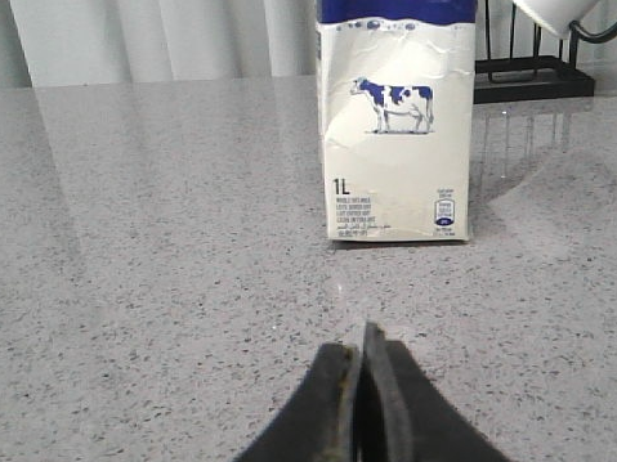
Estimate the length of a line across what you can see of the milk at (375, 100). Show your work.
Actual size ~ 7.3 cm
Edge pixels: (318, 100), (473, 100)
Apparent size = 473 - 318 = 155 px
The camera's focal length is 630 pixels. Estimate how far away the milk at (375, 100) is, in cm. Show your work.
Depth = focal length * actual size / apparent size = 630 * 7.3 / 155 = 29.7 cm
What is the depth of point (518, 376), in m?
0.23
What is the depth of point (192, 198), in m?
0.41
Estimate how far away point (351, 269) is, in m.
0.31
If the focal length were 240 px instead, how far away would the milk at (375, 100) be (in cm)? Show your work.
Depth = focal length * actual size / apparent size = 240 * 7.3 / 155 = 11.3 cm
